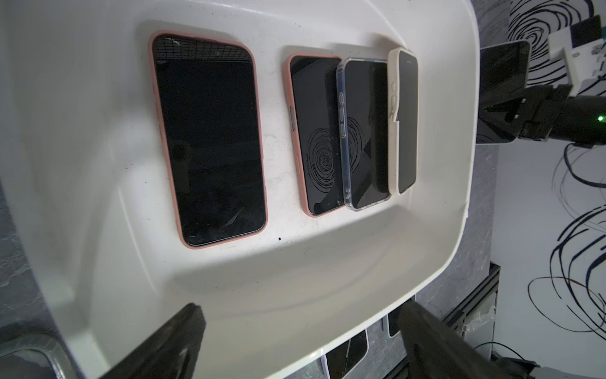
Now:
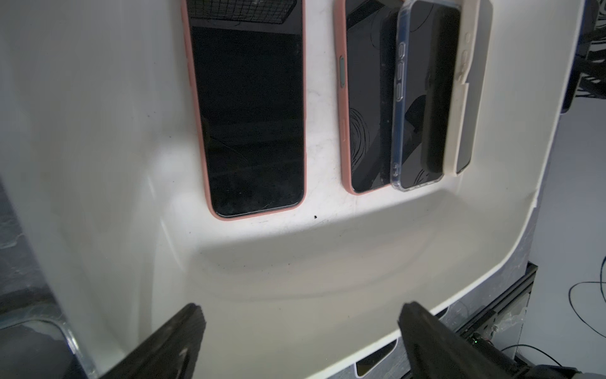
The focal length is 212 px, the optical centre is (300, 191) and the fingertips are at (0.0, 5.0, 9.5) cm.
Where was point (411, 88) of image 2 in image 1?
[357, 125]
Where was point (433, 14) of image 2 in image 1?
[368, 67]
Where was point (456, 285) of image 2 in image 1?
[407, 287]
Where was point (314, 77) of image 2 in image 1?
[269, 124]
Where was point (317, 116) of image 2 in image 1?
[274, 154]
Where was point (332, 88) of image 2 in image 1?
[286, 131]
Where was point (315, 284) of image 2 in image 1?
[281, 299]
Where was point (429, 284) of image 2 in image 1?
[386, 287]
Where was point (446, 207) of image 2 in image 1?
[400, 221]
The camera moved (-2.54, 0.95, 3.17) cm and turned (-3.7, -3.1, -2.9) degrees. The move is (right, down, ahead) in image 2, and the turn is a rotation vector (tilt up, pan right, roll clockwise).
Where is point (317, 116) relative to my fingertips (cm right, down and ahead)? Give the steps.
Match in image 1: (274, 154)
Lens distortion: small
With the camera's turn undone = (274, 154) rotated by (3.7, 3.1, 2.9) degrees = (288, 139)
Shift in x = 288 - 317 = -29 px
Pixels from centre = 288 - 300 = -12 px
Depth = (focal length * move right - pixels from centre * move ahead) / shift = (212 * (-2.54) - (-12) * 3.17) / (-29) = (-538.48 - (-38.04)) / (-29) = -500.44 / (-29) = 17.3 cm
Right of the camera ≈ 1.3 cm
Down from the camera ≈ -5.7 cm
From the fingertips = (right, down, depth) - fingertips = (1.3, -5.7, 17.3) - (0.0, 5.0, 9.5) = (1.3, -10.7, 7.8) cm
Would closing now pinch that exact spot? no
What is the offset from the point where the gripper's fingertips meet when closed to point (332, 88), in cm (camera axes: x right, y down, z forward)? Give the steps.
Match in image 1: (286, 131)
Lens distortion: small
With the camera's turn undone = (286, 131) rotated by (3.7, 3.1, 2.9) degrees = (301, 116)
Shift in x = 301 - 332 = -31 px
Pixels from centre = 301 - 300 = 1 px
Depth = (focal length * move right - pixels from centre * move ahead) / shift = (212 * (-2.54) - 1 * 3.17) / (-31) = (-538.48 - 3.17) / (-31) = -541.65 / (-31) = 17.5 cm
Right of the camera ≈ 2.6 cm
Down from the camera ≈ -8.0 cm
From the fingertips = (right, down, depth) - fingertips = (2.6, -8.0, 17.5) - (0.0, 5.0, 9.5) = (2.6, -13.0, 8.0) cm
Would closing now pinch that exact spot? no
